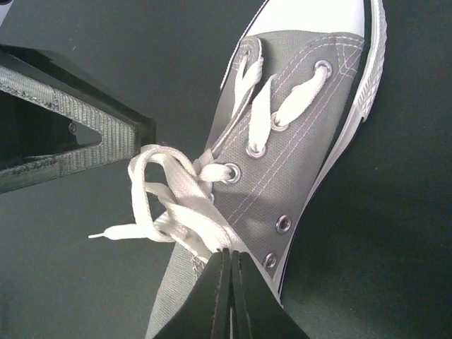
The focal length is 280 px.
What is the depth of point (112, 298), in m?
0.206
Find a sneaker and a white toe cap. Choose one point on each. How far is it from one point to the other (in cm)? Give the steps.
Sneaker: pixel (300, 84), depth ~ 12.6 cm
White toe cap: pixel (311, 15), depth ~ 14.2 cm
Difference in the image plane ~ 4.2 cm
Depth difference = 14.2 - 12.6 = 1.6 cm
Straight-line distance = sqrt(difference in the image plane**2 + depth difference**2) = sqrt(4.2**2 + 1.6**2) = 4.5 cm
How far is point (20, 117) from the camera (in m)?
0.128
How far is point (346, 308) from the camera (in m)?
0.138
